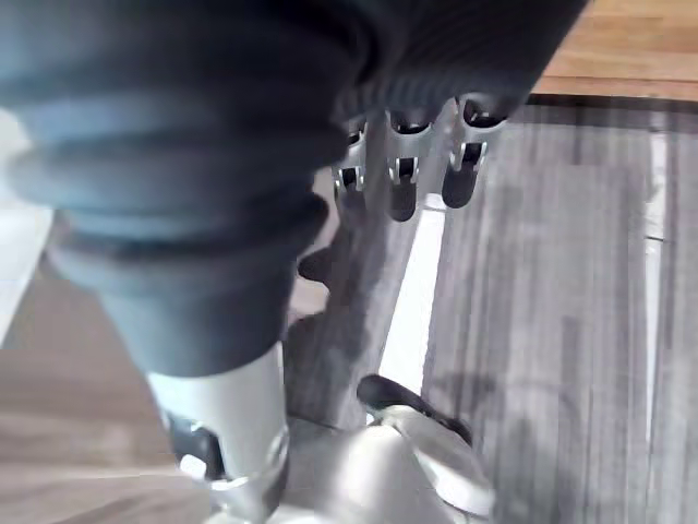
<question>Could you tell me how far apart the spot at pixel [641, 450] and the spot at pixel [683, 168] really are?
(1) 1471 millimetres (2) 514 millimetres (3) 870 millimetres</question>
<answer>(2) 514 millimetres</answer>
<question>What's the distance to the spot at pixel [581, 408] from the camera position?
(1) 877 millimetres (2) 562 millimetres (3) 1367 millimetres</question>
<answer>(2) 562 millimetres</answer>
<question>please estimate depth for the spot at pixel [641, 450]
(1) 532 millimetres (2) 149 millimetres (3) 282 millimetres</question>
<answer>(1) 532 millimetres</answer>
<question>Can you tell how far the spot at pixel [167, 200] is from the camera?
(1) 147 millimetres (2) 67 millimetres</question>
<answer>(2) 67 millimetres</answer>
